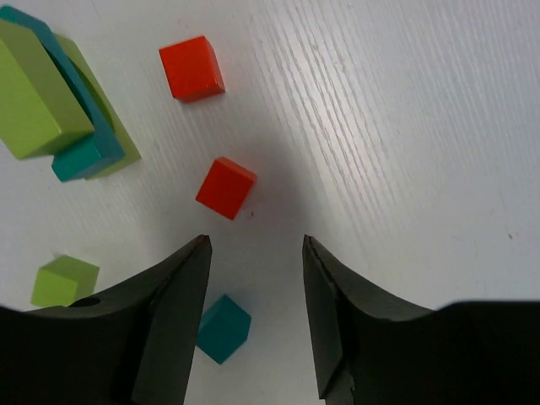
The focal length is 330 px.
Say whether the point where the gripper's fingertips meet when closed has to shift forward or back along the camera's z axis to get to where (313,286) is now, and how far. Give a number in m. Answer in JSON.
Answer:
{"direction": "back", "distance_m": 0.033}

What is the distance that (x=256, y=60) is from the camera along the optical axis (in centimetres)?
18.7

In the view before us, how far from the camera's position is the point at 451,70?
182mm

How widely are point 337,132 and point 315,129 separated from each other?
1.2 cm

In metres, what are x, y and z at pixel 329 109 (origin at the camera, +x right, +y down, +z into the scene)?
(0.034, -0.057, 0.190)

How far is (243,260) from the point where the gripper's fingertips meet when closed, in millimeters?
66

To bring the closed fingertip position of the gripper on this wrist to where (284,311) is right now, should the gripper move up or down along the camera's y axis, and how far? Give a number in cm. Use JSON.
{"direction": "down", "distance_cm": 5.2}

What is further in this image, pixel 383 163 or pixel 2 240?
pixel 2 240

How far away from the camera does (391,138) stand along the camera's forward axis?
192mm

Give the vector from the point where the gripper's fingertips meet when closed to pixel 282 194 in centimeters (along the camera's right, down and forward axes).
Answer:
(1.4, -2.4, 5.2)

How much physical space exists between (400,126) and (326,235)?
78 mm

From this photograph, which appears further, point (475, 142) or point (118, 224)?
point (118, 224)

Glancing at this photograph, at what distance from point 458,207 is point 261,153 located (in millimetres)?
123

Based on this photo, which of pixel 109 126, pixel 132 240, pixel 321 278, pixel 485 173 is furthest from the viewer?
pixel 132 240

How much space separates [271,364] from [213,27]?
0.708 ft

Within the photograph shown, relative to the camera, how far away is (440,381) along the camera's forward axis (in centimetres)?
3.9

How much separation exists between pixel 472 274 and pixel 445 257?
0.021m

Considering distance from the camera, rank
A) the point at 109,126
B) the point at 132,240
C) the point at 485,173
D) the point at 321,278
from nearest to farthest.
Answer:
the point at 321,278, the point at 109,126, the point at 485,173, the point at 132,240

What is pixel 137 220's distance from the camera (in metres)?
0.210

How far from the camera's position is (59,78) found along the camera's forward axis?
0.147m

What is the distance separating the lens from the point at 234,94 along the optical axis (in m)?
0.191

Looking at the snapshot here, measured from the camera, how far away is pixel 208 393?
23.4 cm

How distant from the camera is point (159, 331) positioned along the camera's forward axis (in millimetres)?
84

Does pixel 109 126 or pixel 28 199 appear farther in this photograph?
pixel 28 199

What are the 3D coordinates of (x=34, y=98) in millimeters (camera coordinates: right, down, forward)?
(-94, -43, 130)

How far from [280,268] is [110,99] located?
0.479 ft

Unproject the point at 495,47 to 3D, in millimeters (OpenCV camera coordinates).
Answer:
(124, -88, 179)
